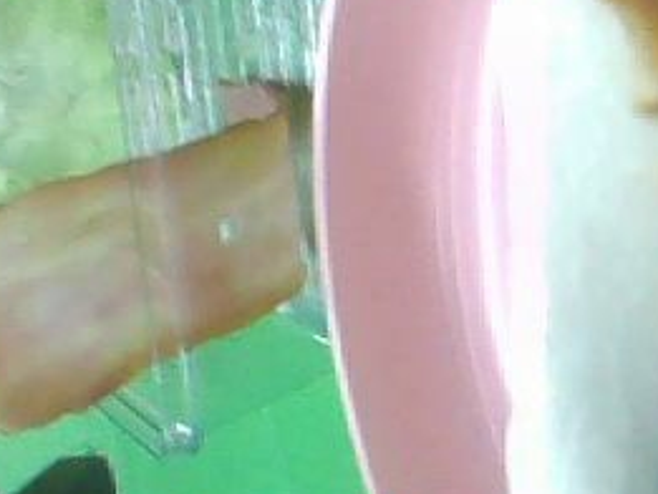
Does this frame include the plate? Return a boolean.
True
